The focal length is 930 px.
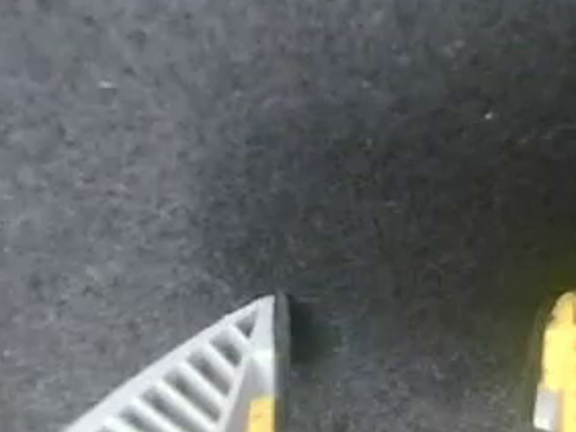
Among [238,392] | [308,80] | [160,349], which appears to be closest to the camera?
[238,392]

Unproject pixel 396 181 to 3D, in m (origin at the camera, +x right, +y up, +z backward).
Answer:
(0.017, 0.005, -0.145)

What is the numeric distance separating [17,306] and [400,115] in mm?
74

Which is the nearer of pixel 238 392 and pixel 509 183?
pixel 238 392

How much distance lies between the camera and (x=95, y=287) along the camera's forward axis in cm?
16.1

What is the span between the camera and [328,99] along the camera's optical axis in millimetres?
139

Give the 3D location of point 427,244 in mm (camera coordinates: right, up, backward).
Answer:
(23, -5, -150)

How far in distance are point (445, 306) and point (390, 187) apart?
0.02m

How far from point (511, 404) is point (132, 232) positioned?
0.07 metres

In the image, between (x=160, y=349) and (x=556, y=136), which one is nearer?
(x=556, y=136)

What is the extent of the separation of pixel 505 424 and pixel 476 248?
3.7cm

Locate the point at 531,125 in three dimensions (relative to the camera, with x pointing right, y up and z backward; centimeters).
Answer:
(3.7, 1.4, -13.8)

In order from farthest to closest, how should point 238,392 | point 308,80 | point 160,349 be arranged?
point 160,349
point 308,80
point 238,392

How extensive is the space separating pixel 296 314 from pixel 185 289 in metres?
0.02

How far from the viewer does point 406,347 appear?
0.16m

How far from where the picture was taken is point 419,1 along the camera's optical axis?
130mm

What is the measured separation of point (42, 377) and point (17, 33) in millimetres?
63

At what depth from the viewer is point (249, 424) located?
12.1cm

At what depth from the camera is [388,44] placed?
0.439 feet

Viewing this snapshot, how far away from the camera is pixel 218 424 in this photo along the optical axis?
11.1 cm

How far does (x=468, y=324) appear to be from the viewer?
0.16 meters

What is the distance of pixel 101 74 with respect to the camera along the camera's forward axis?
143 millimetres
